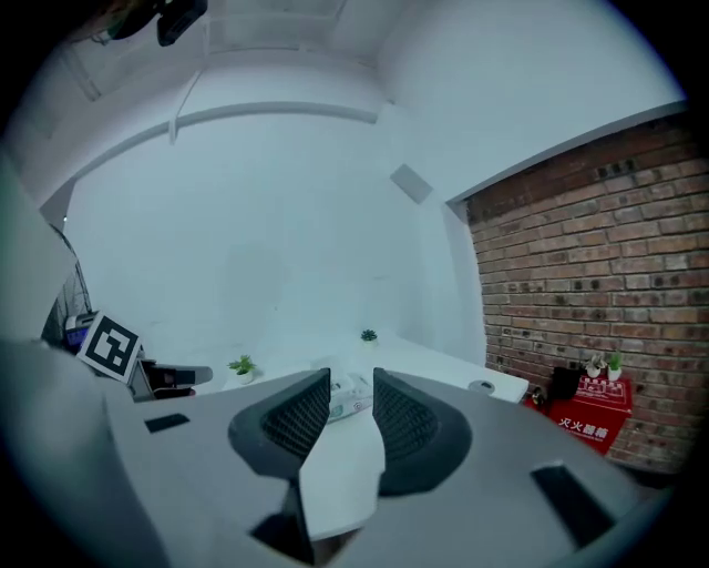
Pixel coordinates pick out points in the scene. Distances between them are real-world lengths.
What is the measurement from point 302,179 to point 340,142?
1.096 feet

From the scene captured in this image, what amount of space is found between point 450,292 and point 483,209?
47.1 centimetres

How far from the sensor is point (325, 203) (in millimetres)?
695

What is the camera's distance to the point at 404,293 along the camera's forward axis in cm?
81.7

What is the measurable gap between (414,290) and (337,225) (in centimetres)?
49.9

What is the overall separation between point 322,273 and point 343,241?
17.2cm

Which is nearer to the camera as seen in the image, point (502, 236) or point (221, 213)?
point (221, 213)

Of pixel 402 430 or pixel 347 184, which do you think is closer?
pixel 402 430

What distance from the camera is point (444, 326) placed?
0.822 meters

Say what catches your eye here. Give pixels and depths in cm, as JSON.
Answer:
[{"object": "pack", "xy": [350, 398], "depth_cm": 34.2}]

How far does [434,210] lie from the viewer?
30.78 inches

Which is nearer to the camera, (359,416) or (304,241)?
(359,416)

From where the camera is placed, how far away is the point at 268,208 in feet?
1.996

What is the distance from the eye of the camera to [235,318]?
0.555 metres

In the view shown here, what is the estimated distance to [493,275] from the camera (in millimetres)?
712

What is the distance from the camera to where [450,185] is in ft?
2.201

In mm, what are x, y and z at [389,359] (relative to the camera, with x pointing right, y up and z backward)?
(123, -261, -567)

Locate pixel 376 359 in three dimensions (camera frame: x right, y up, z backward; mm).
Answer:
(77, -269, -588)
